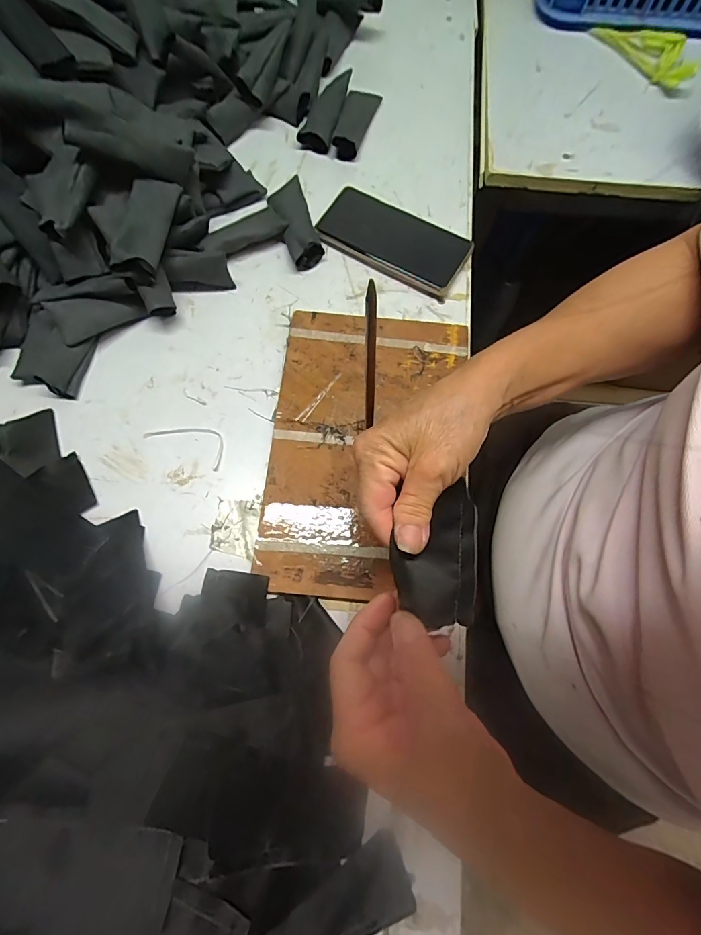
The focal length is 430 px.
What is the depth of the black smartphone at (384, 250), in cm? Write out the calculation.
Opposite edges: (327, 210), (459, 273)
Real size across the view ≈ 15.7 cm
Size in the image = √((459 − 327)² + (273 − 210)²) = 146 px
Depth = focal length × real size ÷ size in the image = 430 × 15.7 ÷ 146 = 46.2 cm
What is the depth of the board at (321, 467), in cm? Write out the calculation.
Opposite edges: (382, 318), (336, 600)
Real size across the view ≈ 26.3 cm
Size in the image = √((382 − 336)² + (600 − 318)²) = 286 px
Depth = focal length × real size ÷ size in the image = 430 × 26.3 ÷ 286 = 39.5 cm
